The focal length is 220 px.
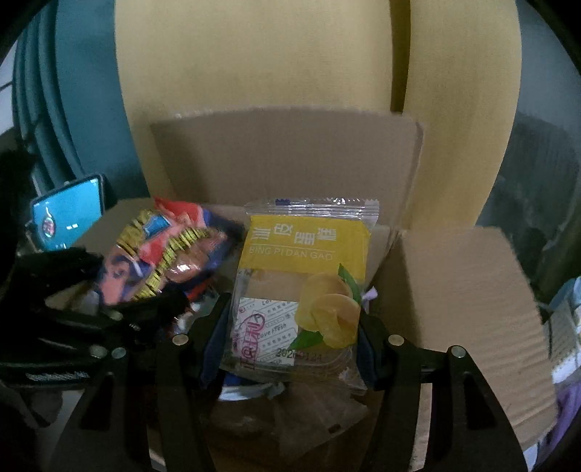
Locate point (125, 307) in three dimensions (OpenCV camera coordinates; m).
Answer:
(-0.088, 0.038, 0.093)

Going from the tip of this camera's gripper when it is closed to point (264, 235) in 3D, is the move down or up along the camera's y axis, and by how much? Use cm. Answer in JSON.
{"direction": "up", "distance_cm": 3.8}

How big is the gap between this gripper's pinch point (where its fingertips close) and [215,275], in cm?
4.9

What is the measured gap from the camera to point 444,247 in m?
0.163

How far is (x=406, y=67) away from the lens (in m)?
0.123

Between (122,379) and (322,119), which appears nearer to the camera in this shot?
(122,379)

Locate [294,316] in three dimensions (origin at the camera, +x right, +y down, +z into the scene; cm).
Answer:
(0.3, 3.5, 9.4)

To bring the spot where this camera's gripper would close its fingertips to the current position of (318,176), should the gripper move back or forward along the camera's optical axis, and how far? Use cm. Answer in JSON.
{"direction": "forward", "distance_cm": 6.5}

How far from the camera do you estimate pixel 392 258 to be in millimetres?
207

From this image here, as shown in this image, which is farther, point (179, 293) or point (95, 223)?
point (95, 223)

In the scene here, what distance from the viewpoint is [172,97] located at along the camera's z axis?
0.174 meters

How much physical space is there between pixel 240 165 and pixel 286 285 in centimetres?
14.7

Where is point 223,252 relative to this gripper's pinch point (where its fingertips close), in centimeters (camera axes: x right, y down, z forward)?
(-4.2, -2.7, 0.8)

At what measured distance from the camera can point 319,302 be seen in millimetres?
96

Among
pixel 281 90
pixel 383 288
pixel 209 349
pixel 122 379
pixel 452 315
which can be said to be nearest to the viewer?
pixel 122 379

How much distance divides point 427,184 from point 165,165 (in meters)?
0.279

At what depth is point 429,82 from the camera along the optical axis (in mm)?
106

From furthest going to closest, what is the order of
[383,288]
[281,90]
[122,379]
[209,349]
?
1. [383,288]
2. [281,90]
3. [209,349]
4. [122,379]

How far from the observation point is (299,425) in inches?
4.88

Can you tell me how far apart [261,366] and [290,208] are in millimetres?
88

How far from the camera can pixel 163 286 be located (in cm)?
12.2

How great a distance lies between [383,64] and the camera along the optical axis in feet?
0.421

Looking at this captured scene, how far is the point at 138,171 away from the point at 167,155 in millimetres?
172

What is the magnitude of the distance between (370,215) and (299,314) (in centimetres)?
7.4

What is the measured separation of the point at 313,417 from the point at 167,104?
1.034 feet

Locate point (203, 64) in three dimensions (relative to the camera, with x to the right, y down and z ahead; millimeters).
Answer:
(-76, -155, 146)

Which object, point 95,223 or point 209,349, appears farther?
point 95,223
